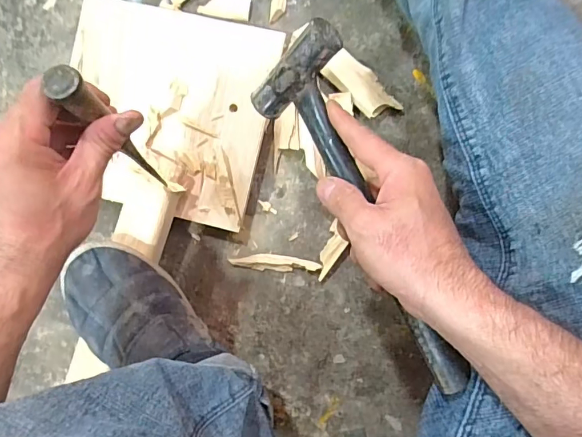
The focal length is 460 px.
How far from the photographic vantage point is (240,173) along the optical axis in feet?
1.68

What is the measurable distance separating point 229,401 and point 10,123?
0.26 m

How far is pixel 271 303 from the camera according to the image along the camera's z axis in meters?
0.53

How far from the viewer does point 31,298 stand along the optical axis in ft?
0.95

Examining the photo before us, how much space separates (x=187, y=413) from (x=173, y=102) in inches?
12.88

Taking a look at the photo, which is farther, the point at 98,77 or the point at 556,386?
the point at 98,77

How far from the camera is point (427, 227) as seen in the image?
0.28 metres

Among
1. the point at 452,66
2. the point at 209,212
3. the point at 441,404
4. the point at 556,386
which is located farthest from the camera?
the point at 209,212

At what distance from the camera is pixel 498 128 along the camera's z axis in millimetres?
346

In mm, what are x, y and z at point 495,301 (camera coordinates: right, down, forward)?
(116, 47, 260)

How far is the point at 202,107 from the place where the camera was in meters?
0.51

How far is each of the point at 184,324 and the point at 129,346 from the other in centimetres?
5.4

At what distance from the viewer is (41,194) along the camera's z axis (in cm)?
28.2

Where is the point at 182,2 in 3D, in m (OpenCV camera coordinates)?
(-0.128, -0.255, 0.539)

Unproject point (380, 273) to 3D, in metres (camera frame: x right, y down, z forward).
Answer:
(0.056, 0.034, 0.285)

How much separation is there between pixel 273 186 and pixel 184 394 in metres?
0.26

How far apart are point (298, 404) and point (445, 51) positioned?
40.1 centimetres

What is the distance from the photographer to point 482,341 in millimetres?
261

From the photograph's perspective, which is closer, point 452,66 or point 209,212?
point 452,66

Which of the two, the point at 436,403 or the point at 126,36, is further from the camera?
the point at 126,36

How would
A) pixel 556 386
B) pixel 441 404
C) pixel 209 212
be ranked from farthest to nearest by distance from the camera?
1. pixel 209 212
2. pixel 441 404
3. pixel 556 386

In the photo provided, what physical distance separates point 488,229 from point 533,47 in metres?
0.14

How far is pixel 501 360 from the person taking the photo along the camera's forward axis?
25.7 cm
